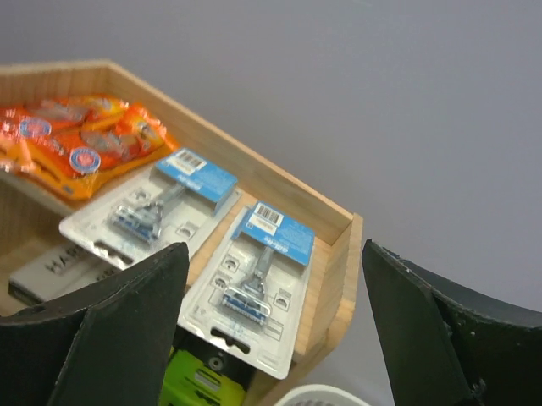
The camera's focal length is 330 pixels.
Would a 3 inches advance of the TCP along its approach vector fall short of the orange snack packet at column 74, row 160? Yes or no? -> yes
State the lateral offset of the orange snack packet at column 74, row 160 with respect to the gripper tips. No need to be exact. -> 7 inches to the left, approximately.
